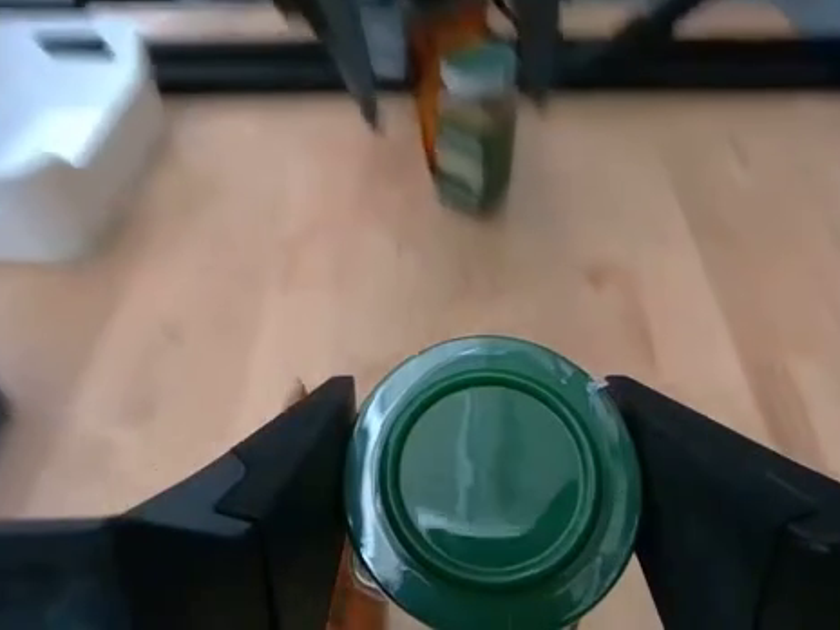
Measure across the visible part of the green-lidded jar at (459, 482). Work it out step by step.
True size ~ 4.2 cm
Opposite edges: (344, 482), (641, 482)
Size in pixels = 641 - 344 = 297 px
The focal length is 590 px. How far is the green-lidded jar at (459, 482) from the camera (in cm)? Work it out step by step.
Depth = focal length * true size / size in pixels = 590 * 4.2 / 297 = 8.3 cm
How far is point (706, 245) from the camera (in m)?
0.393
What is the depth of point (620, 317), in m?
0.355
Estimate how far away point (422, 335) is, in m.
0.348
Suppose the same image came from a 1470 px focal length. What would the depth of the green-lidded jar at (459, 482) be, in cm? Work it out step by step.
Depth = focal length * true size / size in pixels = 1470 * 4.2 / 297 = 20.8 cm
